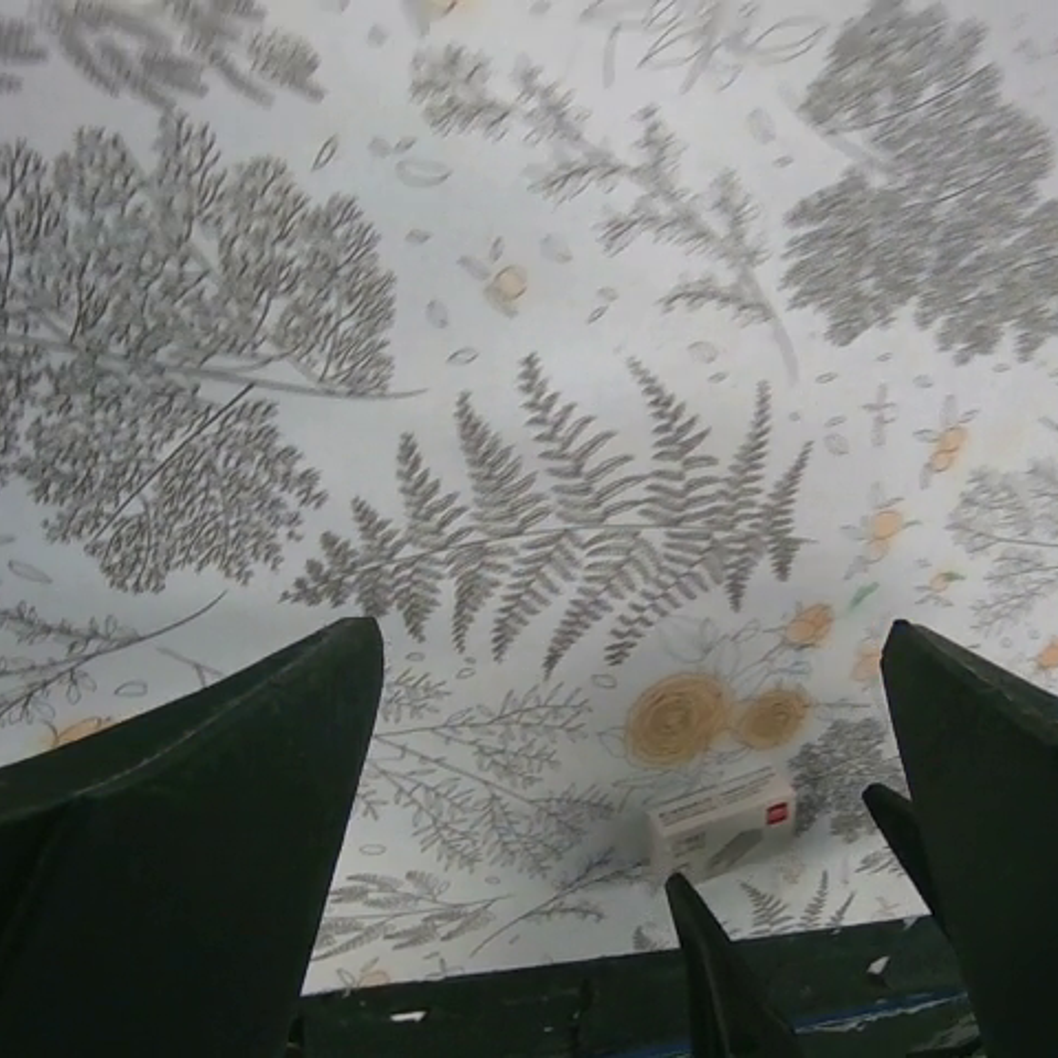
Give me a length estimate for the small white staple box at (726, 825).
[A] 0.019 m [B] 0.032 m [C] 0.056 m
C
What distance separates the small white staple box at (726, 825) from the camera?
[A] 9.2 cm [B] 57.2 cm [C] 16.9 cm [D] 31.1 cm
D
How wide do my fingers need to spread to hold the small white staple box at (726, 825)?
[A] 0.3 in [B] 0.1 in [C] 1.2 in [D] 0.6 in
C
